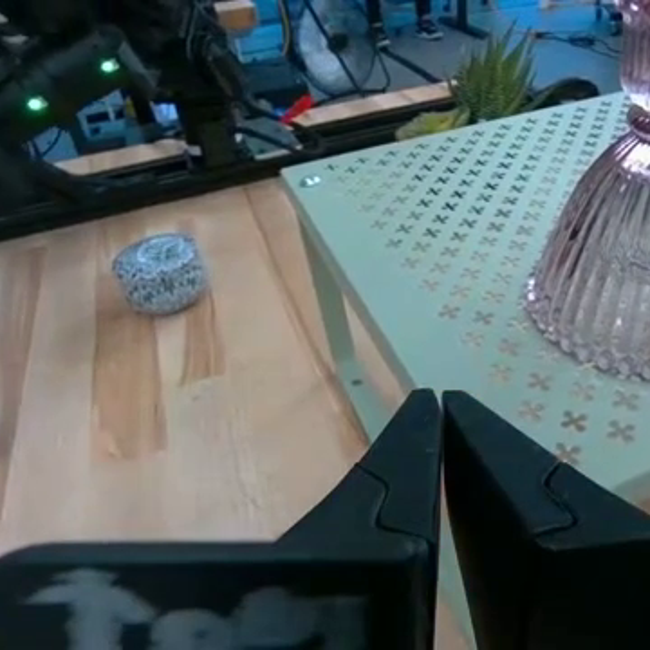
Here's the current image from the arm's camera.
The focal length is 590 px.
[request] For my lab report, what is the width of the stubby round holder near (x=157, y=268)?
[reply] From the image, the width of the stubby round holder near (x=157, y=268) is estimated at 5.8 cm.
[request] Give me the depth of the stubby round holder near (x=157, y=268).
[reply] The stubby round holder near (x=157, y=268) has a depth from the camera of 41.4 cm.
